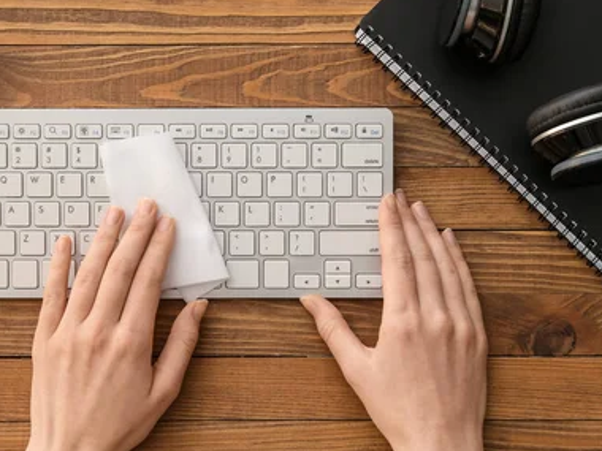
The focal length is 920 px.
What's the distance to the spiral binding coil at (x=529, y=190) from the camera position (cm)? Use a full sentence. The depth of the spiral binding coil at (x=529, y=190) is 58.7 centimeters.
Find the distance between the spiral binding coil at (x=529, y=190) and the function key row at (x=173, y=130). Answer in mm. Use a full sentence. The real-world distance between the spiral binding coil at (x=529, y=190) and the function key row at (x=173, y=130) is approximately 231 millimeters.
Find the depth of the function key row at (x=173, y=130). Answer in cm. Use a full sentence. The z-distance from the camera to the function key row at (x=173, y=130) is 58.8 centimeters.
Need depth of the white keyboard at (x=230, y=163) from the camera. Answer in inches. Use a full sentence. Seen from the camera, the white keyboard at (x=230, y=163) lies at a depth of 23.1 inches.
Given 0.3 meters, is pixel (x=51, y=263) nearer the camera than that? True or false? false
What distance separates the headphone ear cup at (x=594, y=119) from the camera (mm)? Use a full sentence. In this image, the depth of the headphone ear cup at (x=594, y=119) is roughly 531 millimeters.
